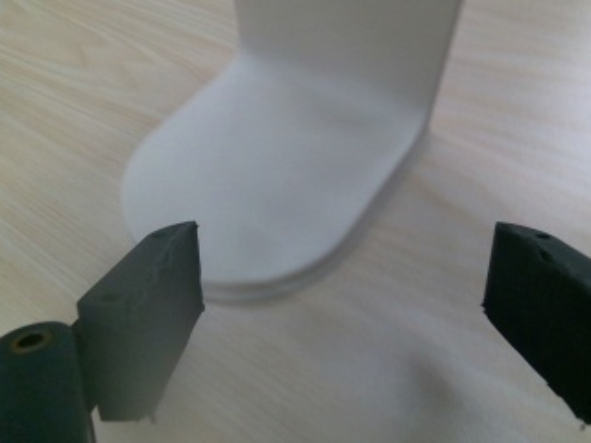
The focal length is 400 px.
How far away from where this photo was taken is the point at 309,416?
0.392 ft

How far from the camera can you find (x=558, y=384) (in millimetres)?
74

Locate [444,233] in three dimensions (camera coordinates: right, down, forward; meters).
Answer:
(0.058, 0.005, 0.155)

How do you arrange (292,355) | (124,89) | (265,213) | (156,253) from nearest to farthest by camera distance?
(156,253) → (292,355) → (265,213) → (124,89)

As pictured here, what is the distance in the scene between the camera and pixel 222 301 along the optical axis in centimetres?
14.2

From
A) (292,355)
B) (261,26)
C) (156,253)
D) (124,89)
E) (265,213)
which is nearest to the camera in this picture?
(156,253)

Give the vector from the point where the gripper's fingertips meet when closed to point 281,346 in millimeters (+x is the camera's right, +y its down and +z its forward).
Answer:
(-17, 33, 21)

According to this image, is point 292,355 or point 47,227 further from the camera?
point 47,227

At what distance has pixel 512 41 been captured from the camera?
0.225 m

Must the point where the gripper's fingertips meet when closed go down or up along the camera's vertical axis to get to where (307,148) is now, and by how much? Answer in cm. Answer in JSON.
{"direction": "up", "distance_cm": 3.9}

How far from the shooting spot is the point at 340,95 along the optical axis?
17.9 centimetres

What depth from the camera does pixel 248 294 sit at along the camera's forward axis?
14.3 cm

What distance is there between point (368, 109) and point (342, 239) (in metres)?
0.064

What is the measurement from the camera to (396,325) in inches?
5.32

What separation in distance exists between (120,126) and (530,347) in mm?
192

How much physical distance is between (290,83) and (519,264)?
138 millimetres

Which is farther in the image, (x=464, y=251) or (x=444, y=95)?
(x=444, y=95)

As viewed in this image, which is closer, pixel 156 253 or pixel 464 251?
pixel 156 253

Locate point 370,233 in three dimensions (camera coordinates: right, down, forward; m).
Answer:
(0.029, 0.005, 0.157)

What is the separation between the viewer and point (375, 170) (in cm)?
16.1

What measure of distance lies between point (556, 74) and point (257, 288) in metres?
0.193

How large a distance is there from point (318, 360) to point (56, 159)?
0.150m

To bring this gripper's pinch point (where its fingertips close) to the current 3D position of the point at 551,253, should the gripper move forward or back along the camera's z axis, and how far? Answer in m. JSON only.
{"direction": "back", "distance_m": 0.034}

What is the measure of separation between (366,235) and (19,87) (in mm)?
204

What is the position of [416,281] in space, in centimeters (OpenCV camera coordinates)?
(4.4, 2.2, 14.4)

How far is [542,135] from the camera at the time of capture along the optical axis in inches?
7.16

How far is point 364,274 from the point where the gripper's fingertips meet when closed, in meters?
0.039
